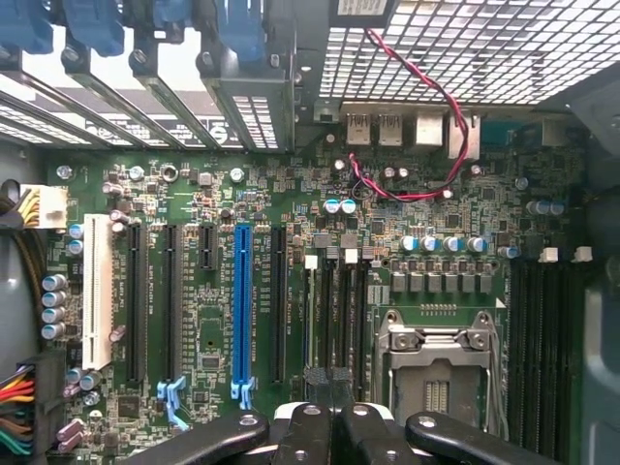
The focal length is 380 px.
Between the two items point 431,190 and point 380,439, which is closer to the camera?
point 380,439

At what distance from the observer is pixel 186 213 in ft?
0.746

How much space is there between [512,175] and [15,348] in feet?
1.006

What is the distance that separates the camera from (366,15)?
95mm

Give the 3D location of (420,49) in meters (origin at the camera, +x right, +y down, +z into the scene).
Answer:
(0.041, -0.068, 0.138)

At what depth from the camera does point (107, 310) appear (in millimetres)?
220

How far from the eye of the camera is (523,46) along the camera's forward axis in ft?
0.442

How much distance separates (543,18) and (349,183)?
0.128 m

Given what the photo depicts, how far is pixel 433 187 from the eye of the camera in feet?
0.753

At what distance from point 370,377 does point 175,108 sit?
0.597ft

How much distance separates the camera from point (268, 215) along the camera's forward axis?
0.229m

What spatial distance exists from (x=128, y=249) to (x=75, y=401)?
0.099 m

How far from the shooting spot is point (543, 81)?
167 mm

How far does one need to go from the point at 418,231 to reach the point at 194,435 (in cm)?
18.2

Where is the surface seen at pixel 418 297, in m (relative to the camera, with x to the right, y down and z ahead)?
(0.067, 0.037, 0.232)

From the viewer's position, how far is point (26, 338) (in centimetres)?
21.7

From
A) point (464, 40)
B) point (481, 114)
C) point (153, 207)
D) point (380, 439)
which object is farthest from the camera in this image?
point (153, 207)

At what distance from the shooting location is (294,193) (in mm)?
230

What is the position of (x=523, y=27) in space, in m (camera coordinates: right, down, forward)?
(0.070, -0.068, 0.123)

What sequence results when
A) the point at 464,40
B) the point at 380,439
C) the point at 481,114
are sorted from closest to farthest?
the point at 380,439
the point at 464,40
the point at 481,114

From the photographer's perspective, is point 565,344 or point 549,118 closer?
point 549,118

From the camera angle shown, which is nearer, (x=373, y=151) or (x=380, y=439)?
(x=380, y=439)
